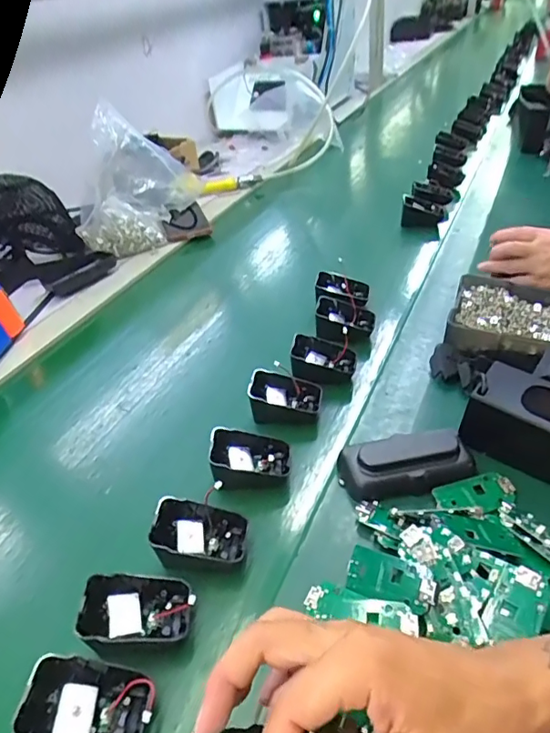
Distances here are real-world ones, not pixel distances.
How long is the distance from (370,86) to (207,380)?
5.036 feet

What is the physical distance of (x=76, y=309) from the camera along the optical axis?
0.756 meters

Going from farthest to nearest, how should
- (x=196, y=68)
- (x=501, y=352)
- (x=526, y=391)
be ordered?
(x=196, y=68), (x=501, y=352), (x=526, y=391)

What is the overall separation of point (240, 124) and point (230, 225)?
56.0 cm

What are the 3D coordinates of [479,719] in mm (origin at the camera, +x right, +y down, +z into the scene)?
(84, 145, 214)

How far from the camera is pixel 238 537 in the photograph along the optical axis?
399 mm

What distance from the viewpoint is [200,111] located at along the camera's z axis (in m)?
1.369

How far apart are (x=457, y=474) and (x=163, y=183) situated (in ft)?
2.037

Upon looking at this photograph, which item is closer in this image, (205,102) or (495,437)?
(495,437)

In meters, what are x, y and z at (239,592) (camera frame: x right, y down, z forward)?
(-0.025, 0.164, 0.377)

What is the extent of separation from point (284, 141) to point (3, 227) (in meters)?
0.702

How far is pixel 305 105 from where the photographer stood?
1.259m

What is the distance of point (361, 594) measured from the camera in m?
0.345

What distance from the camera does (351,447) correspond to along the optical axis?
1.434ft

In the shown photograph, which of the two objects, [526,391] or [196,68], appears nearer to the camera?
[526,391]

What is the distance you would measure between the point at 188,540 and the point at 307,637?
158 mm

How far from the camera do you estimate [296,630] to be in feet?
0.823

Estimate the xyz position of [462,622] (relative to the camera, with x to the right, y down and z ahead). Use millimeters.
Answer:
(114, 156, 316)

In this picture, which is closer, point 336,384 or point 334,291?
point 336,384

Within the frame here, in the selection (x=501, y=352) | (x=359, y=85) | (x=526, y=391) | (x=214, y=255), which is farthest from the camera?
(x=359, y=85)

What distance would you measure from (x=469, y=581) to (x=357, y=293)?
40.2cm

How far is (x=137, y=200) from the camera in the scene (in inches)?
32.56

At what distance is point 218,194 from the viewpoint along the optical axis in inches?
41.64
